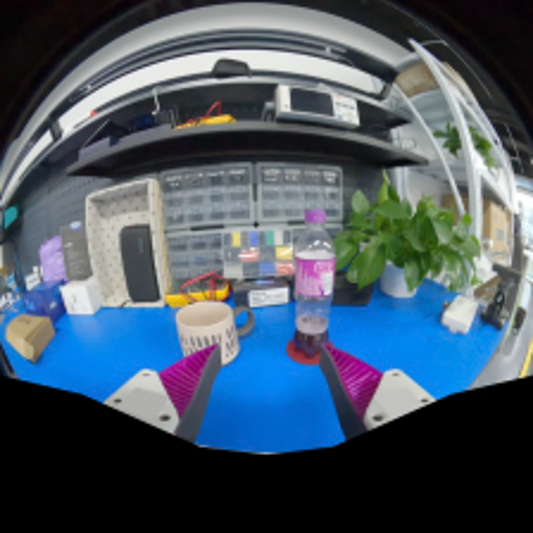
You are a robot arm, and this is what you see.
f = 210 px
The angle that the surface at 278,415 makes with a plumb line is 90°.
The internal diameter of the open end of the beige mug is 3.5 inches.
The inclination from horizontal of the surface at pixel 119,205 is 88°.
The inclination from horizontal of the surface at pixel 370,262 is 61°.
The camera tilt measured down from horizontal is 16°.
